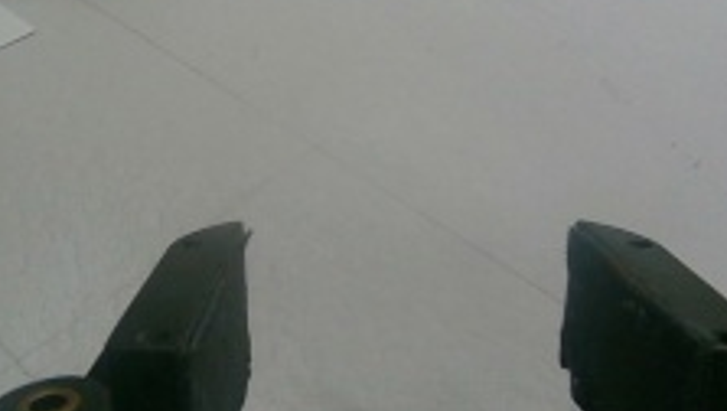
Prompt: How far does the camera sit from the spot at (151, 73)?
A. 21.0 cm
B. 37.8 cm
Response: A

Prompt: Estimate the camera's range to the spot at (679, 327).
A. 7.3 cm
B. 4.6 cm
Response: A

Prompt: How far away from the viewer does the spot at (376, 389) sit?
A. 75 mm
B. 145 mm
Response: B

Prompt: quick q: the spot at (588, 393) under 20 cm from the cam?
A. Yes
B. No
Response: A

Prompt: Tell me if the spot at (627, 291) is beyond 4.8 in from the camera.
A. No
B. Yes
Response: A

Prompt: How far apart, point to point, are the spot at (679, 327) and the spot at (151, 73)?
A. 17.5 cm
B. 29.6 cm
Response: A

